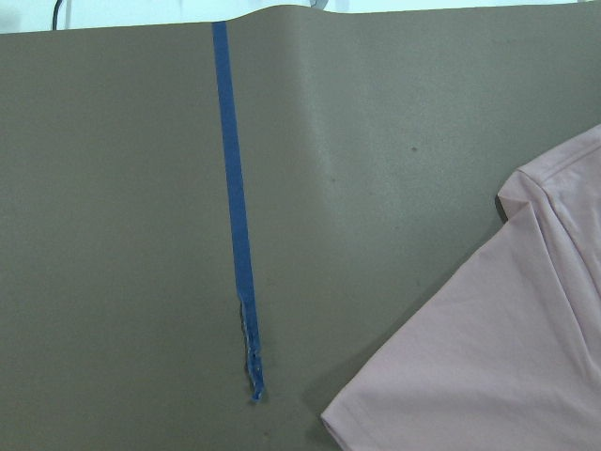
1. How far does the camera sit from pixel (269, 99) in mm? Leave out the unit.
299
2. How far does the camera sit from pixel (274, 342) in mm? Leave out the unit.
247
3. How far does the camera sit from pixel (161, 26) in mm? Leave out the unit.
312
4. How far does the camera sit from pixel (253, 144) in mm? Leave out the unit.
287
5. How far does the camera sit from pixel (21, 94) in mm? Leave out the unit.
286
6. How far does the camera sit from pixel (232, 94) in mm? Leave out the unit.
298
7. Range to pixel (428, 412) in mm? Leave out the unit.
241
